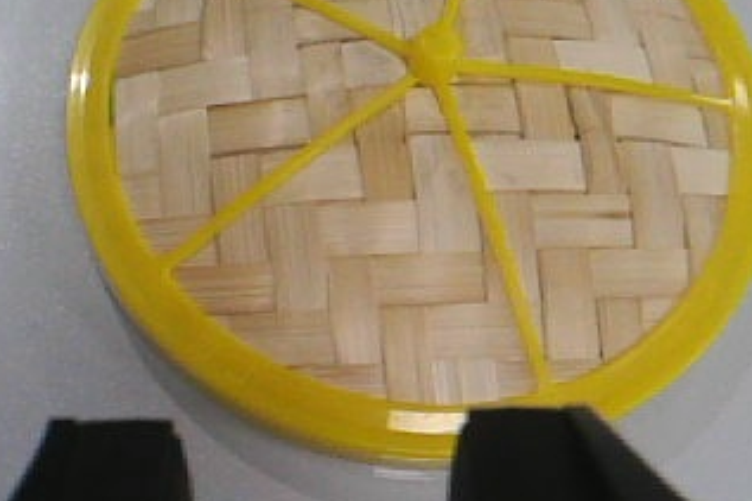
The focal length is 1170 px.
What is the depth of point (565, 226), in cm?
34.0
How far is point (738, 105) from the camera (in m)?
0.37
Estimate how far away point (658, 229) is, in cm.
34.7
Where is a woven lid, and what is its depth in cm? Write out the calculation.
Pixel: (423, 138)
Edges: (89, 227), (747, 53)
Size in pixels = sqrt((747 - 89)**2 + (227 - 53)**2) = 681 px
True size ~ 21.8 cm
Depth = focal length * true size / size in pixels = 1170 * 21.8 / 681 = 37.5 cm
